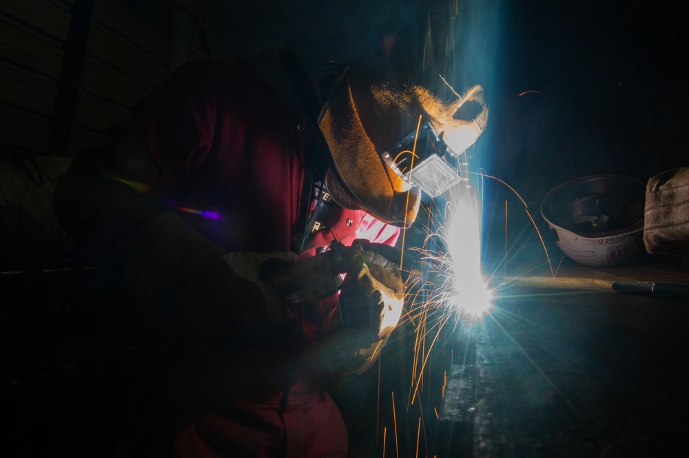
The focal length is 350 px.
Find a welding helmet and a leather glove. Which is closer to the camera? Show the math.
Welding helmet: pixel (397, 138), depth ~ 66.5 cm
Leather glove: pixel (364, 310), depth ~ 59.2 cm
Compare the depths: 59.2 < 66.5
Answer: leather glove
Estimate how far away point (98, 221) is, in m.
0.510
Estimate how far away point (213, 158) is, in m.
0.617
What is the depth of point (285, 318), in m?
0.500
